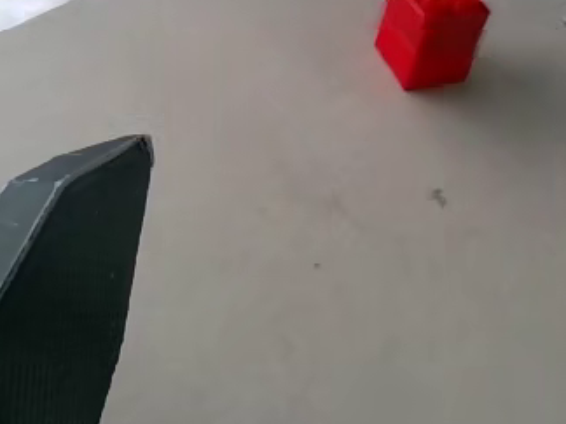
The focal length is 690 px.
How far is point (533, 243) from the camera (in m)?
0.228
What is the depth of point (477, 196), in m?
0.241
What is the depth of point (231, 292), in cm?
19.9
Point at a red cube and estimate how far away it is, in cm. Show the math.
Location: (435, 28)
Endpoints: (382, 15), (480, 41)
Apparent size = √((480 - 382)² + (41 - 15)²) = 101 px
Physical size ≈ 4.1 cm
Distance = focal length × physical size / apparent size = 690 × 4.1 / 101 = 28.0 cm
